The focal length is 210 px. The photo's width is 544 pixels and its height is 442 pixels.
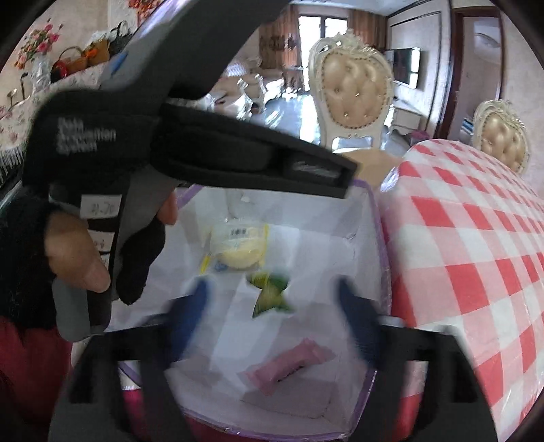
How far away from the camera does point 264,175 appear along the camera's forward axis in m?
0.069

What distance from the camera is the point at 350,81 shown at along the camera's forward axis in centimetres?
75.1

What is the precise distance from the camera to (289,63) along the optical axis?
12.181ft

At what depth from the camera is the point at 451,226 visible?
0.196 metres

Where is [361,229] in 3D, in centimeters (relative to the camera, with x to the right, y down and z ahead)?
(13.4, 0.6, 29.6)

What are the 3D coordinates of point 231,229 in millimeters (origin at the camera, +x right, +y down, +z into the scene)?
(-66, 5, 327)

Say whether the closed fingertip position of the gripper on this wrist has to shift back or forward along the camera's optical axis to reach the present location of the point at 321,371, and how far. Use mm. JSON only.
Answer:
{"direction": "forward", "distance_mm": 69}

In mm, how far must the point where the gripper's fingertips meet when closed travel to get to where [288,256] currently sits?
205

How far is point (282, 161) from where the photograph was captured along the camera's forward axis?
0.238 ft

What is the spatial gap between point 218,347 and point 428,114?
323.6 cm

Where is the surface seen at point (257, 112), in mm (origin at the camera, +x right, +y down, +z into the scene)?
(-244, -1871, 3078)

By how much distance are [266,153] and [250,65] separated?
16.222ft

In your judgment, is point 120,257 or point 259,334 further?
point 259,334

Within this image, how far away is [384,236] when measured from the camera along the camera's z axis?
224 millimetres

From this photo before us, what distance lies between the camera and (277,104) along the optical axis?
139.54 inches

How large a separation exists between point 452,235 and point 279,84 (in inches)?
171.42

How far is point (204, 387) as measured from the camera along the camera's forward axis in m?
0.184

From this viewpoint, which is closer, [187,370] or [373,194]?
[187,370]

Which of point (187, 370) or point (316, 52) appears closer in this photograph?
point (187, 370)

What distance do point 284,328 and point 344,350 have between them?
0.083 meters

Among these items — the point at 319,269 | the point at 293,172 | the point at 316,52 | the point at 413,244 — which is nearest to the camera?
the point at 293,172

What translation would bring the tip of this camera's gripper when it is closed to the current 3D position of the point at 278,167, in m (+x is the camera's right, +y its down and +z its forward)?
(0.001, -0.057, -0.056)

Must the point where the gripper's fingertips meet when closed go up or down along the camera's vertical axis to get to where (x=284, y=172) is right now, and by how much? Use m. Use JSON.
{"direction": "up", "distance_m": 0.056}

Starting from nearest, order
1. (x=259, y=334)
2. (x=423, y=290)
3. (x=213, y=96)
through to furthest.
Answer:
(x=423, y=290) < (x=259, y=334) < (x=213, y=96)

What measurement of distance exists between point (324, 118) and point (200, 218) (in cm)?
78.7

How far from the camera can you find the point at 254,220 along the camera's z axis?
0.397 m

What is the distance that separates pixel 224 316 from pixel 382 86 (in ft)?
3.898
